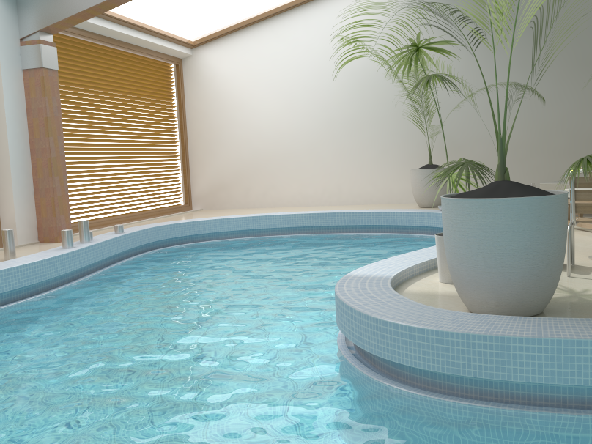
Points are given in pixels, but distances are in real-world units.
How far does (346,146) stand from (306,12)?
2593mm

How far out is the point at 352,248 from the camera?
8.21 meters

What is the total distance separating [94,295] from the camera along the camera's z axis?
600cm

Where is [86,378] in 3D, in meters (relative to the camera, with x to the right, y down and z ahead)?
(-1.16, 0.87, 3.60)

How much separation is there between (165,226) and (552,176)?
21.7 ft

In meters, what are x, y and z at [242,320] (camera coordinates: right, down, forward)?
(-0.39, 0.72, 4.74)

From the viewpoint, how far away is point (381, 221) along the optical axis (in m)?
9.61

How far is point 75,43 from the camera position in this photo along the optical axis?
10016 mm

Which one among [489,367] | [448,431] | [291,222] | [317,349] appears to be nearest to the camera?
[448,431]

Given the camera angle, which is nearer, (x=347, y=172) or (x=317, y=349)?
(x=317, y=349)

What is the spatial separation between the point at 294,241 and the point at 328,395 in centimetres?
616

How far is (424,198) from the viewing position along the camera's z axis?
10.7 m

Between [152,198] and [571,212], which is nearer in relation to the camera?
[571,212]

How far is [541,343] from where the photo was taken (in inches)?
109

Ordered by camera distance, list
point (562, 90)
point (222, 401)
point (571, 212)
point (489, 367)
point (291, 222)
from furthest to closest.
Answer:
1. point (562, 90)
2. point (291, 222)
3. point (571, 212)
4. point (222, 401)
5. point (489, 367)

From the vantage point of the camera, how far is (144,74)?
39.6ft

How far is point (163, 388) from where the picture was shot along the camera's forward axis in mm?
3367

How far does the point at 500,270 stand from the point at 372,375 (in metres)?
0.85

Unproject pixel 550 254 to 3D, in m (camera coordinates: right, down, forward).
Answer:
(1.29, 0.16, 3.27)

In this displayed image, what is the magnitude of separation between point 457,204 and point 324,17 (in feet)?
30.8

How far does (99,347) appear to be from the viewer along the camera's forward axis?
4220mm

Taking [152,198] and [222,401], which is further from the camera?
[152,198]

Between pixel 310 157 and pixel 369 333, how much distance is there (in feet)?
30.2
